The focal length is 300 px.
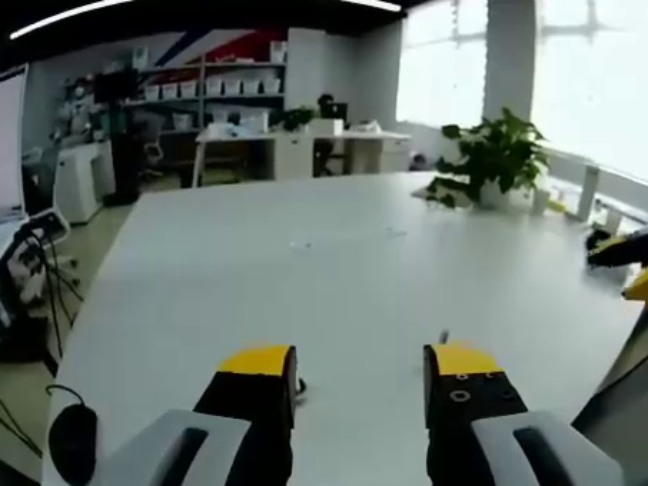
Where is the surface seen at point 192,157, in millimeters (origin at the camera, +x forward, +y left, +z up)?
(4811, 2337, 1425)

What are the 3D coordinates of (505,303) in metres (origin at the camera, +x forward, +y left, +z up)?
(0.460, -0.316, -0.115)

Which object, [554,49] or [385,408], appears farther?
[554,49]

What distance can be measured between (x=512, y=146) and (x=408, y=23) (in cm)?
397.0

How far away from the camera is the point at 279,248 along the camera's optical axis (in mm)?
658

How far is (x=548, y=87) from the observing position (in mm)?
1894

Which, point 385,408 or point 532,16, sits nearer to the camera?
point 385,408

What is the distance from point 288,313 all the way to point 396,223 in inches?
17.85

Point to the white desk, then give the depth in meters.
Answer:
(351, 265), 0.597 meters

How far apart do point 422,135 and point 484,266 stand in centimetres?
361.9

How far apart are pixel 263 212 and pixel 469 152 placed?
0.707 m

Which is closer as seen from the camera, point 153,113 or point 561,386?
point 561,386

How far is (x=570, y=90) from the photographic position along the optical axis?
1.710 meters

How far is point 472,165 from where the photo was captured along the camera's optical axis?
87.3cm

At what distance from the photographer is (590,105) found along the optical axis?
1.576 meters

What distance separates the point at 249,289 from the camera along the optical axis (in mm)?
510

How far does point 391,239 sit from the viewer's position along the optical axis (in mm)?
708

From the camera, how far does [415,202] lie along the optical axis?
0.979m
